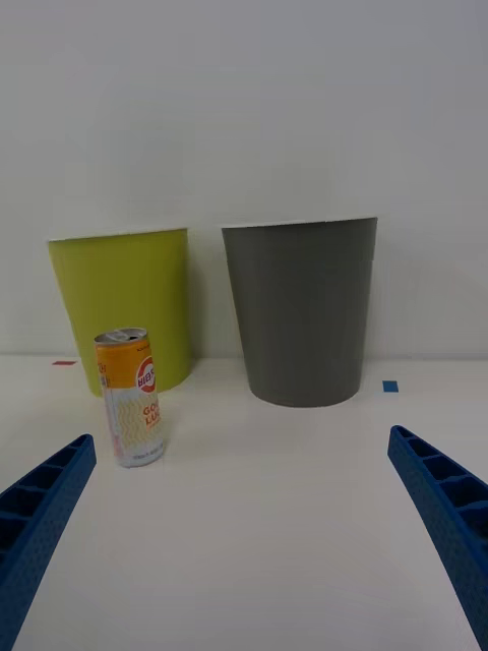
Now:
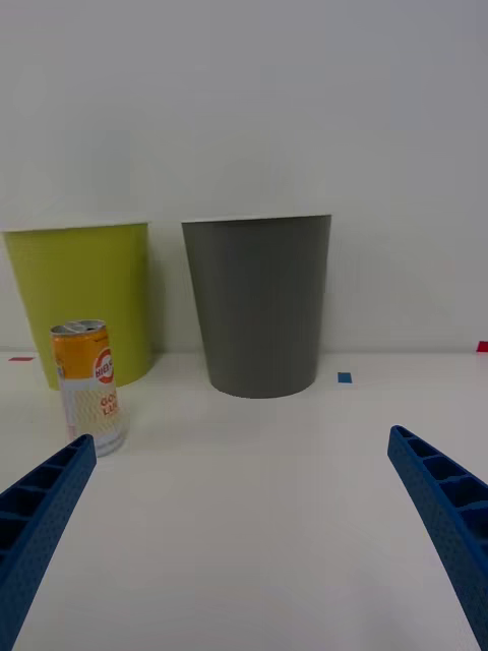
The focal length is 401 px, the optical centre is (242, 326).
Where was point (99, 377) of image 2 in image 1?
[141, 386]
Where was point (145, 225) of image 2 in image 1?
[185, 231]
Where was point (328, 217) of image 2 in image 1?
[374, 220]
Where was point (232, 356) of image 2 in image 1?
[273, 364]
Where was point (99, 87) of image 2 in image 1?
[139, 96]
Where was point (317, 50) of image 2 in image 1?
[361, 46]
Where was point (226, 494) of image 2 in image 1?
[270, 510]
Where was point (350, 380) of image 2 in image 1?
[396, 389]
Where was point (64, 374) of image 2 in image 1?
[107, 383]
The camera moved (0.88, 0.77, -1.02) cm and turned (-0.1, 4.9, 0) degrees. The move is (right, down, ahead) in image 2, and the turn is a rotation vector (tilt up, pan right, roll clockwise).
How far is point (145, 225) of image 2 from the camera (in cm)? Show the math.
Same point in image 1: (185, 231)
Lens distortion: small
Without the rotation = (185, 231) rotated by (0.1, -4.9, 0) degrees = (149, 229)
Shift in x = 149 − 145 = 4 px, too small to triangulate
Depth ≈ 56.9 cm
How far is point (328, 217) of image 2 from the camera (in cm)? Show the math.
Same point in image 1: (374, 220)
Lens distortion: small
Without the rotation = (374, 220) rotated by (0.1, -4.9, 0) degrees = (337, 222)
Shift in x = 337 − 328 = 9 px, too small to triangulate
Depth ≈ 48.4 cm
